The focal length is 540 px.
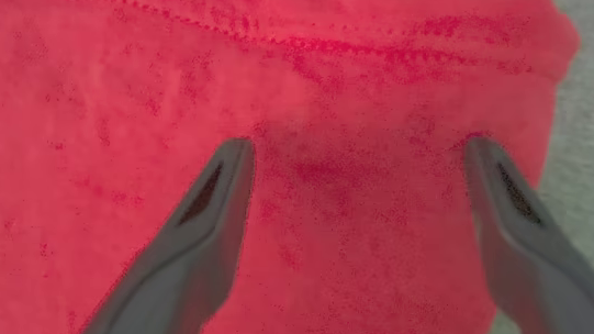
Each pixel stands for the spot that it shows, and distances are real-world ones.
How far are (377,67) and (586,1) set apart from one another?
0.057 metres

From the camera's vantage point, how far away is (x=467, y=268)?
0.127 meters

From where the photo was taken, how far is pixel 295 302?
13.2cm

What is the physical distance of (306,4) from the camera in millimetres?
134

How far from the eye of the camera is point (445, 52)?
5.07 inches

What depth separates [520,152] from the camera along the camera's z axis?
128mm

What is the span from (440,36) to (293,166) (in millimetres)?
49

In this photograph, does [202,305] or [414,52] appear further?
[414,52]

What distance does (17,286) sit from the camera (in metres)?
0.140

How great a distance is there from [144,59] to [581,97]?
110mm

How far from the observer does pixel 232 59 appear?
0.444 ft

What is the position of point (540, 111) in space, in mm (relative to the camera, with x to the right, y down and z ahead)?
(61, -14, 128)

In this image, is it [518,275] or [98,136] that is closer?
[518,275]

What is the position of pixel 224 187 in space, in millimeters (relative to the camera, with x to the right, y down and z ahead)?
(-13, 3, 97)

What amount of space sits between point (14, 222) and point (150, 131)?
0.134 ft

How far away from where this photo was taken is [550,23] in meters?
0.127

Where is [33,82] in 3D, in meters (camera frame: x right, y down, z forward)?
(-0.066, -0.022, 0.141)

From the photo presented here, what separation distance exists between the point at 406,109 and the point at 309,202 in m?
0.033

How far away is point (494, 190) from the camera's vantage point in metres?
0.093
